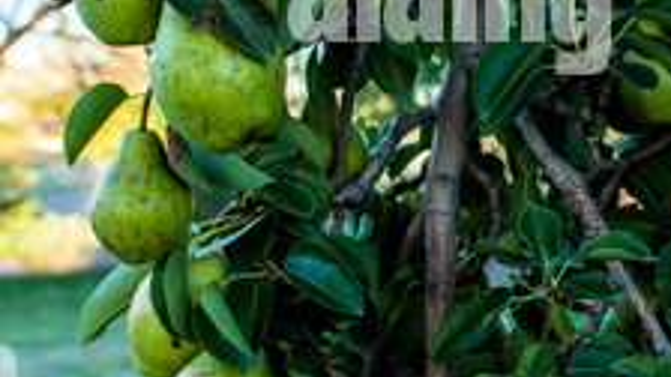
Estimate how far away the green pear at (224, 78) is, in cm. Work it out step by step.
Endpoints: (149, 58), (281, 116)
True size: about 7.3 cm
Size in pixels = sqrt((281 - 149)^2 + (116 - 58)^2) = 144 px
Focal length: about 1220 px
Depth = focal length * true size / size in pixels = 1220 * 7.3 / 144 = 61.8 cm
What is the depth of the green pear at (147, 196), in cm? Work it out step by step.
Endpoints: (138, 127), (138, 265)
True size: about 7.8 cm
Size in pixels = 265 - 127 = 138 px
Depth = focal length * true size / size in pixels = 1220 * 7.8 / 138 = 69.0 cm
